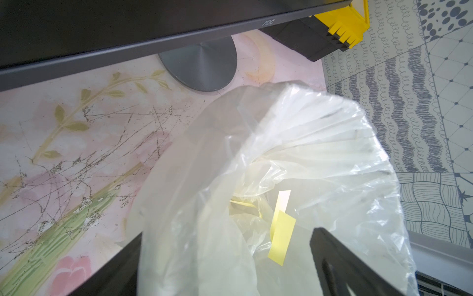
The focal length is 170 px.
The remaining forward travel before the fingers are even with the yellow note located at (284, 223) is 9 centimeters.
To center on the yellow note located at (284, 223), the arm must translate right.
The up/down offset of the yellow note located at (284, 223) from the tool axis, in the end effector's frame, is 10 centimeters down.
